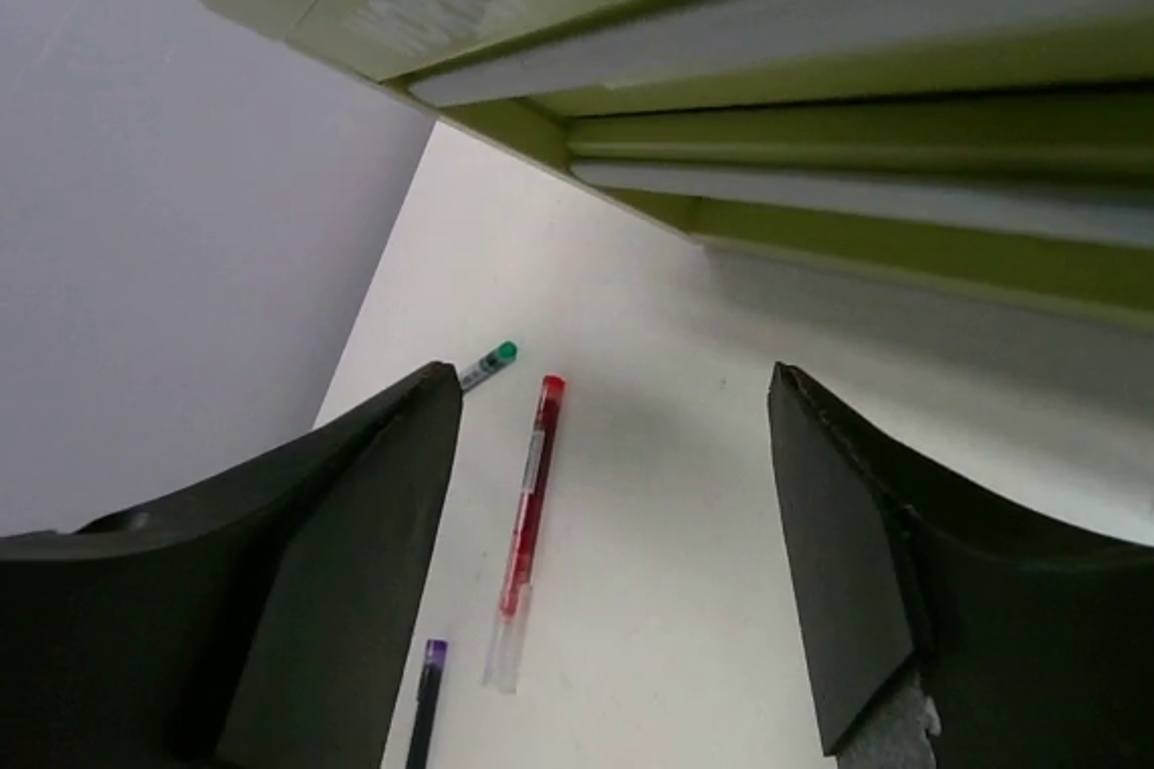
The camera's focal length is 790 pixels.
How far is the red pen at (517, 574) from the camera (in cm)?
35.4
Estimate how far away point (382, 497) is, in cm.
10.8
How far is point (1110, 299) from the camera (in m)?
0.17
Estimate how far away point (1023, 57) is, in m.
0.12
